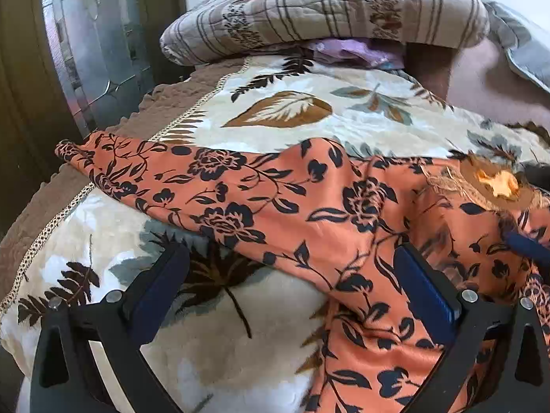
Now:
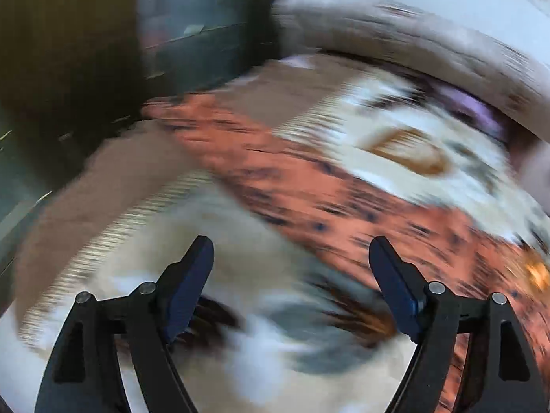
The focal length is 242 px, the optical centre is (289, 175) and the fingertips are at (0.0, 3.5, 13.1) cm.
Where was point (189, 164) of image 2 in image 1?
[84, 182]
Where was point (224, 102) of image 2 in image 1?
[113, 132]
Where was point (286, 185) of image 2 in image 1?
[143, 174]
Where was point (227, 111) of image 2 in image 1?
[111, 137]
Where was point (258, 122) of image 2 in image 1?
[135, 137]
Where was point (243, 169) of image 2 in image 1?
[112, 173]
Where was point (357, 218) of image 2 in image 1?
[199, 180]
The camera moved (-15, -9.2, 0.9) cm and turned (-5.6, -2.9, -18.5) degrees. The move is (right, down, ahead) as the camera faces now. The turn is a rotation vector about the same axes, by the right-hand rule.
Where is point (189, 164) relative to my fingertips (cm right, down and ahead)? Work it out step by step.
Match in image 1: (84, 182)
Lens distortion: too large to triangulate
Estimated depth ≈ 24.6 cm
Right of the camera ≈ -10.9 cm
Down from the camera ≈ -1.2 cm
From the fingertips = (right, down, depth) - fingertips = (-10.9, -1.2, 24.6) - (0.0, 3.5, 13.1) = (-10.9, -4.7, 11.5) cm
Between the fingers? no
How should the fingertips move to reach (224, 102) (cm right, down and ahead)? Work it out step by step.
Match in image 1: (113, 132)
Lens distortion: too large to triangulate
Estimated depth ≈ 32.5 cm
Right of the camera ≈ -9.3 cm
Down from the camera ≈ -10.3 cm
From the fingertips = (right, down, depth) - fingertips = (-9.3, -10.3, 32.5) - (0.0, 3.5, 13.1) = (-9.3, -13.8, 19.4) cm
Between the fingers? no
